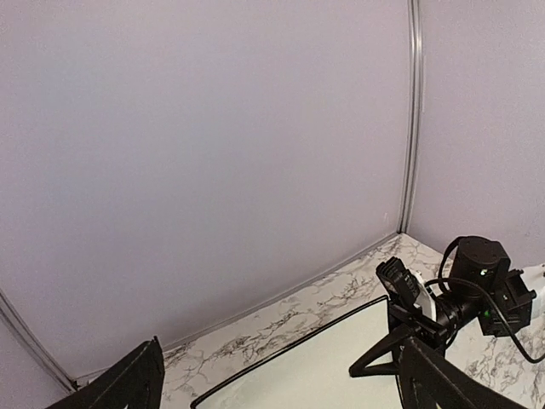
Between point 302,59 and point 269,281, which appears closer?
point 302,59

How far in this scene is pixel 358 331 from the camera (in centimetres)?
28.3

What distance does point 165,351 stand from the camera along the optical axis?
620mm

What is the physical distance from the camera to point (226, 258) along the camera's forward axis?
0.656 meters

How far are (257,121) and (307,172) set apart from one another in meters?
0.189

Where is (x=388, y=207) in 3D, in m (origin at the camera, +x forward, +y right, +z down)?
(0.942, 0.381, -0.010)

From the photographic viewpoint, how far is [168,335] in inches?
25.18

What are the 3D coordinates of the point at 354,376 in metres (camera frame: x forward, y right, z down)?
(0.267, 0.082, 0.178)

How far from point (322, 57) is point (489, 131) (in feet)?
1.673

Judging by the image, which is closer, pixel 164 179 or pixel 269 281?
pixel 164 179

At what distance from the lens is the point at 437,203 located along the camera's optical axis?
876 millimetres

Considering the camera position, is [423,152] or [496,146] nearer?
[496,146]

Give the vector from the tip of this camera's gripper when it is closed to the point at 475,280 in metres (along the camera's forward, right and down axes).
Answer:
(0.179, 0.228, 0.028)

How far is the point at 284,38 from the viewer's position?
1.736ft

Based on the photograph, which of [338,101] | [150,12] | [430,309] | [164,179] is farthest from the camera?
[338,101]

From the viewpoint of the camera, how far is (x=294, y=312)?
72.4cm

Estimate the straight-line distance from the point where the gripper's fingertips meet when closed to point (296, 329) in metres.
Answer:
0.629

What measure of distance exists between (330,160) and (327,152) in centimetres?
2.5

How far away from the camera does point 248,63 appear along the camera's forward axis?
20.20 inches

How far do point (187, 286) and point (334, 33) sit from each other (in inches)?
26.94

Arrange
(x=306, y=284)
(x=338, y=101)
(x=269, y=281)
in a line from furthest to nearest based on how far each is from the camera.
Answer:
(x=306, y=284)
(x=269, y=281)
(x=338, y=101)

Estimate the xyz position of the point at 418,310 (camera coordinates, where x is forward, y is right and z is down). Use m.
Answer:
(0.279, 0.155, 0.111)

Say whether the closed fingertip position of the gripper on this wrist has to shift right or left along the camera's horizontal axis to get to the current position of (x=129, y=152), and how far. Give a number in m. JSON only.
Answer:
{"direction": "left", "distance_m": 0.265}

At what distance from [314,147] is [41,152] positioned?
581 millimetres

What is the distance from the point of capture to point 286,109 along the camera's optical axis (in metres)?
0.599

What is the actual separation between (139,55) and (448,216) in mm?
966

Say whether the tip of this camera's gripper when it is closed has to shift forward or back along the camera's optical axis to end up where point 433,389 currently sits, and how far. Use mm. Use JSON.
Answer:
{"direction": "back", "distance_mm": 26}
